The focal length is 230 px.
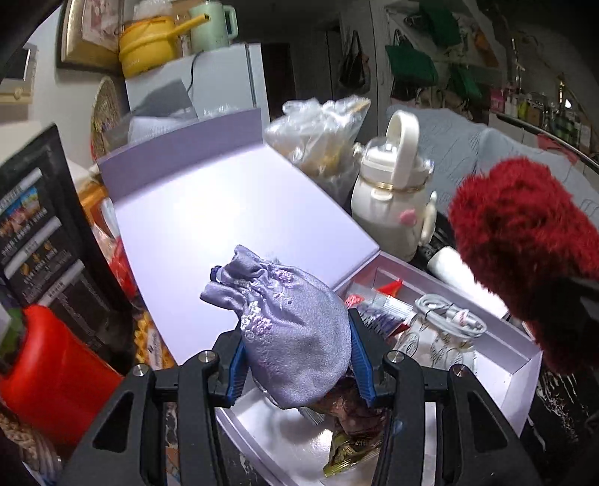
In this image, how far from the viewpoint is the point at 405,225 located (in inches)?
9.06

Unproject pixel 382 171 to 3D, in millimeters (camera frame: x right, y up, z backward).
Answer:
(87, 85, -216)

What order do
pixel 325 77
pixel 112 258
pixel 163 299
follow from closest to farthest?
pixel 163 299 < pixel 112 258 < pixel 325 77

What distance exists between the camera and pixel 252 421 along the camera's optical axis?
0.157 m

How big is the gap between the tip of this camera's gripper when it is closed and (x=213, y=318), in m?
0.078

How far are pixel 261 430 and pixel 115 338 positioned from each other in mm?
179

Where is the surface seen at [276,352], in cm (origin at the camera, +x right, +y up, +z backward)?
(-0.8, -3.7, -8.1)

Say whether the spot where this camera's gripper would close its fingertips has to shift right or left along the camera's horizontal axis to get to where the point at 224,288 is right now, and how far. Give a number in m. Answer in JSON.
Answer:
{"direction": "left", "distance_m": 0.031}

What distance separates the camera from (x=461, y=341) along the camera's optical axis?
151 mm

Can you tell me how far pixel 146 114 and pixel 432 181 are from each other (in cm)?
77.0

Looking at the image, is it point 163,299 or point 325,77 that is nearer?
point 163,299

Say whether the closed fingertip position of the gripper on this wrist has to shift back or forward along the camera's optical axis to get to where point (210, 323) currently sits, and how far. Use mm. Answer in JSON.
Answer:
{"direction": "forward", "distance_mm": 34}

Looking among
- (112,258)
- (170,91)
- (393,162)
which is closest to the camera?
(393,162)

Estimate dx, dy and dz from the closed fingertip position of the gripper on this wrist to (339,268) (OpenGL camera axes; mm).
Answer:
(39, 20, -85)

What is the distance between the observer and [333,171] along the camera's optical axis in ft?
1.097

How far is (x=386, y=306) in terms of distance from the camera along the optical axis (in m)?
0.181

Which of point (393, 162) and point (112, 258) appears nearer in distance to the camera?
point (393, 162)

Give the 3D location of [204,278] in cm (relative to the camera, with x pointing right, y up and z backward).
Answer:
(-8.0, -2.1, -18.2)

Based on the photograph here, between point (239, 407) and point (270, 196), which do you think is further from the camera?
point (270, 196)

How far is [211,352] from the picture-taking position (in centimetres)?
7.8

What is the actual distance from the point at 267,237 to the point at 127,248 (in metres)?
0.141

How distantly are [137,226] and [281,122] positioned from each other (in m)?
0.241

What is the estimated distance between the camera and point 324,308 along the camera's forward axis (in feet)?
0.310

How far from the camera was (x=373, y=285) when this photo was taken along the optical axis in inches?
10.08

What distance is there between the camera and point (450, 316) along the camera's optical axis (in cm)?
17.8

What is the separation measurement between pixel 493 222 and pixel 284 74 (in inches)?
150.32

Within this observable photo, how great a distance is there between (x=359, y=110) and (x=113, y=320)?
0.441 metres
